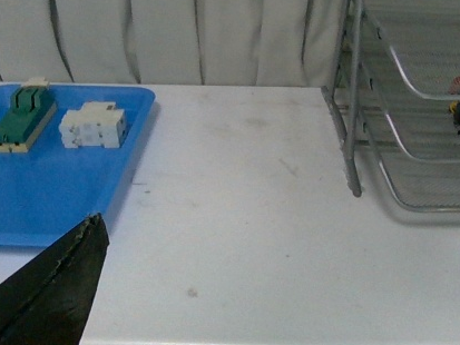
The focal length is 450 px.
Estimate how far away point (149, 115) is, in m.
0.674
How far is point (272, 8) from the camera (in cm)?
65.1
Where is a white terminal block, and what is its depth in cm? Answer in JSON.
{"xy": [94, 127], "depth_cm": 56.6}
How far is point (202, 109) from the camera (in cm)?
69.4
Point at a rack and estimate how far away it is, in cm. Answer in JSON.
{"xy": [355, 65], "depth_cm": 48.4}
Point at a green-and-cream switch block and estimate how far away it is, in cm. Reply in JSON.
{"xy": [22, 117], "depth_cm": 59.1}
